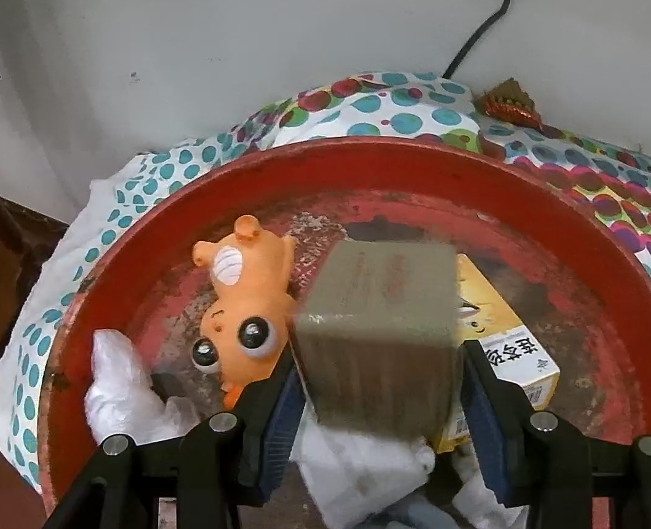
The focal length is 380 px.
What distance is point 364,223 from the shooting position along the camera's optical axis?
0.798 ft

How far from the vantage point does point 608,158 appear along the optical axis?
0.281 m

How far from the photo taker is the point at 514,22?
260mm

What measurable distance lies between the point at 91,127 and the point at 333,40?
53.5 centimetres

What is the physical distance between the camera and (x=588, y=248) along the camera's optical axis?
0.189 metres

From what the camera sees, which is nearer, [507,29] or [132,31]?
[507,29]

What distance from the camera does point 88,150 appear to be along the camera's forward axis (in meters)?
0.667

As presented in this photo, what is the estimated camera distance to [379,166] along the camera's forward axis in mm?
246

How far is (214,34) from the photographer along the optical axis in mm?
384

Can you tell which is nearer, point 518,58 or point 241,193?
point 241,193

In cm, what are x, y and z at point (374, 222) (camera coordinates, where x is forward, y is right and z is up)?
(24.3, 3.2, 2.7)

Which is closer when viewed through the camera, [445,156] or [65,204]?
[445,156]

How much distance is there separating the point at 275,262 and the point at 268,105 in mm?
322

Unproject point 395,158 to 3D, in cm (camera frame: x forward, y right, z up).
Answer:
(24.1, 4.5, 7.0)

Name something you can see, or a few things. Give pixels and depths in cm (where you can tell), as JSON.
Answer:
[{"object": "brownish cardboard box", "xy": [382, 326]}, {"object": "big red basin", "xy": [569, 204], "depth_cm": 19.3}, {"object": "crumpled clear plastic bag", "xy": [124, 389]}, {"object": "yellow box", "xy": [515, 346], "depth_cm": 13.2}, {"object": "orange bug-eyed squeeze toy", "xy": [241, 303], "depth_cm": 15.9}]

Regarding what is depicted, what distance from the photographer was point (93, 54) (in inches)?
18.23

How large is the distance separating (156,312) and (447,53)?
33.3 cm
